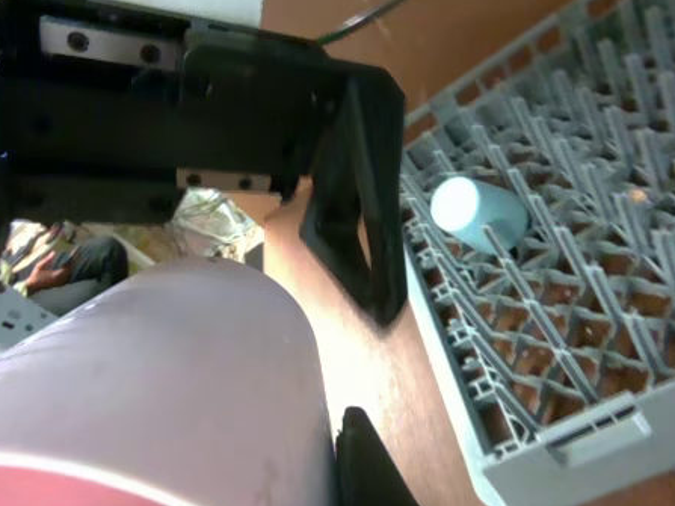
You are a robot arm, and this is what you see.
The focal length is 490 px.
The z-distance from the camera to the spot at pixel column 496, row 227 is 20 inches.
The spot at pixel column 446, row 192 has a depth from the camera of 20 inches.
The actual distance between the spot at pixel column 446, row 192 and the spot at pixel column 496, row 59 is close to 11 inches.
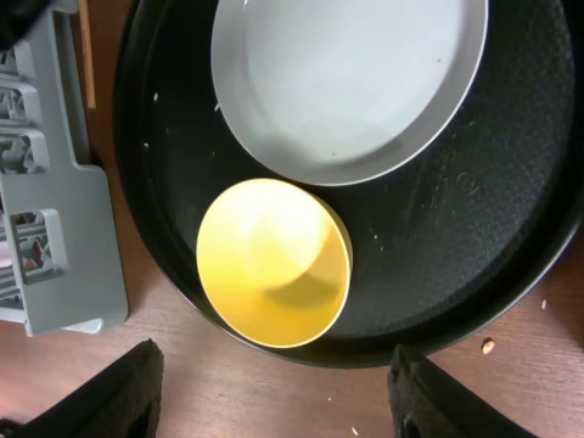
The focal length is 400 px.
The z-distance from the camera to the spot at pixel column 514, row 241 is 10 inches.
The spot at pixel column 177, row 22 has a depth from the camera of 13 inches.
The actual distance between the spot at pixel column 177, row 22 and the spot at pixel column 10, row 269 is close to 15 inches.
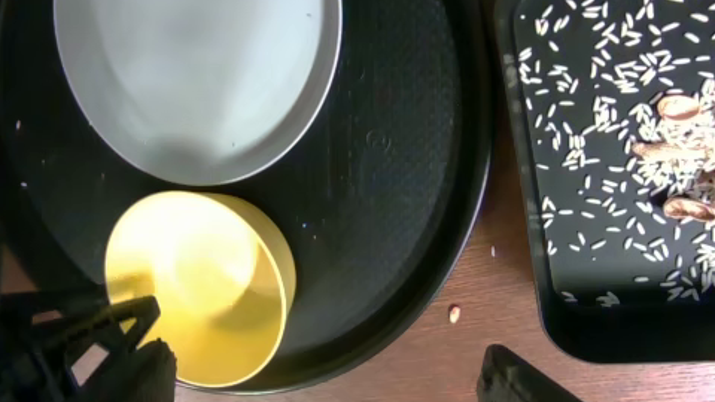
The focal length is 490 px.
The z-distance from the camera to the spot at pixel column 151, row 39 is 11 inches.
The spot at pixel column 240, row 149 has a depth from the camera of 12 inches.
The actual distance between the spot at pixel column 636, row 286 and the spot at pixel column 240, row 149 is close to 9 inches.
